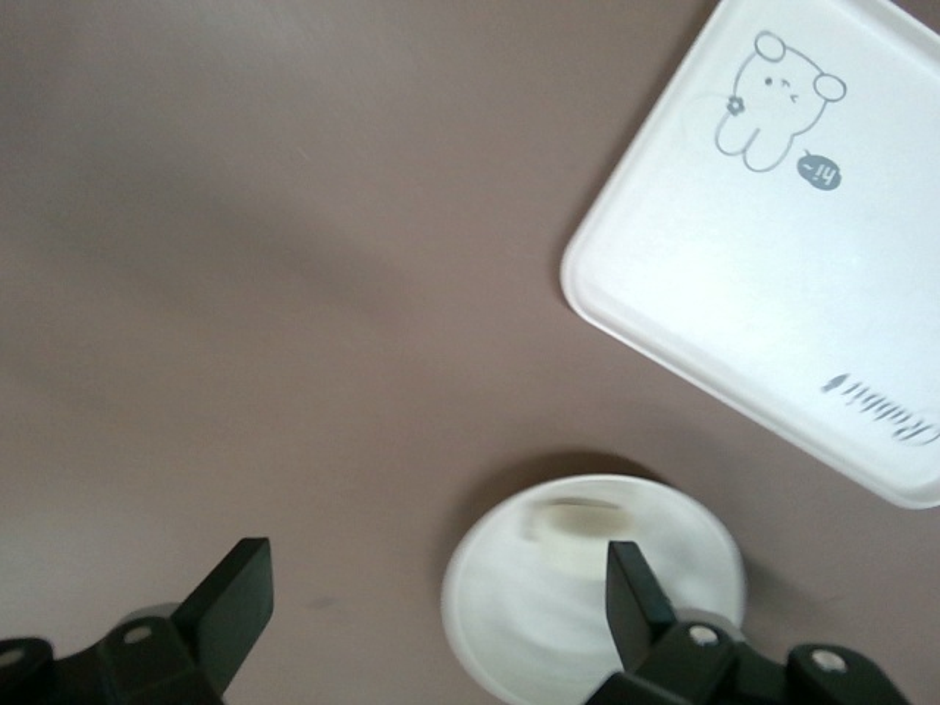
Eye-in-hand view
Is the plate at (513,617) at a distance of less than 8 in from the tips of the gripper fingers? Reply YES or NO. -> NO
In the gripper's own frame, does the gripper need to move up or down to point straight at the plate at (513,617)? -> down
